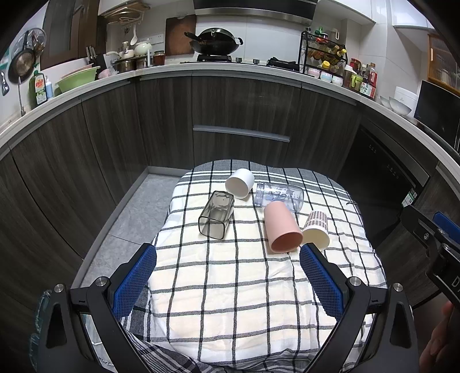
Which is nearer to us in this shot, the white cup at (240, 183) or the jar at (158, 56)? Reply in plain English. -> Between the white cup at (240, 183) and the jar at (158, 56), the one that comes first in depth is the white cup.
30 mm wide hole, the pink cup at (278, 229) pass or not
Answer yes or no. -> no
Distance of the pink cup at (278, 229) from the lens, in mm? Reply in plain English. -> From the lens, the pink cup at (278, 229) is about 334 mm away.
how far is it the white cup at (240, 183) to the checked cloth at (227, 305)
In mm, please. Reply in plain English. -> The white cup at (240, 183) and the checked cloth at (227, 305) sit about 291 mm from each other.
